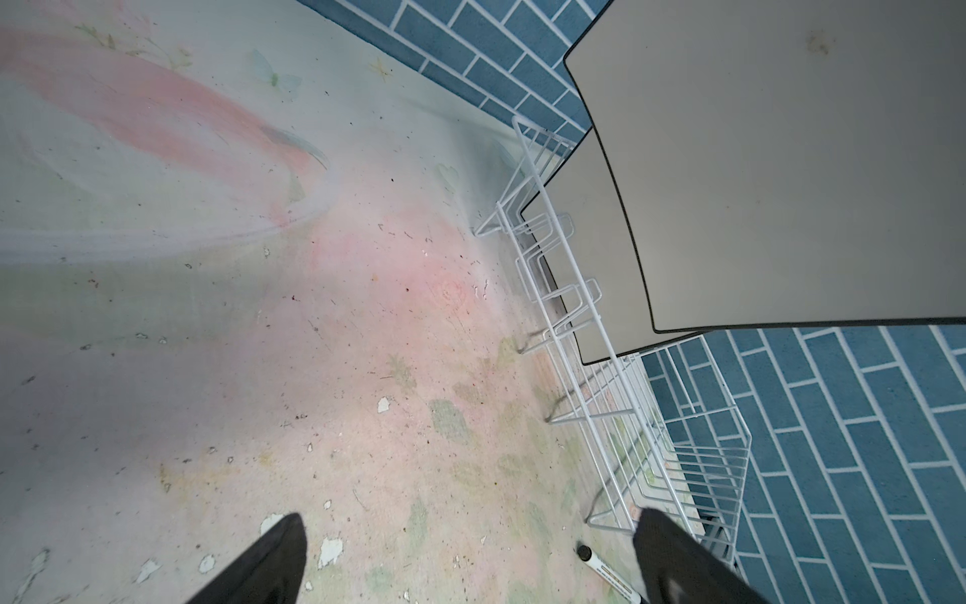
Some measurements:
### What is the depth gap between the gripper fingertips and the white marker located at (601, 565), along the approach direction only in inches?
6.1 inches

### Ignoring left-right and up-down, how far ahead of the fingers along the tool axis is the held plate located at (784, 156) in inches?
7.4 inches

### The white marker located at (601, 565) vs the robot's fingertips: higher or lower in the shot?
lower

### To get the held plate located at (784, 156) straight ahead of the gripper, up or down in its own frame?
up

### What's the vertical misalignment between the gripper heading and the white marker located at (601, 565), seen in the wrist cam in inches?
down by 11.2 inches

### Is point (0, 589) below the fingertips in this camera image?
yes

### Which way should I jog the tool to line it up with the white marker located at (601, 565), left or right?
right

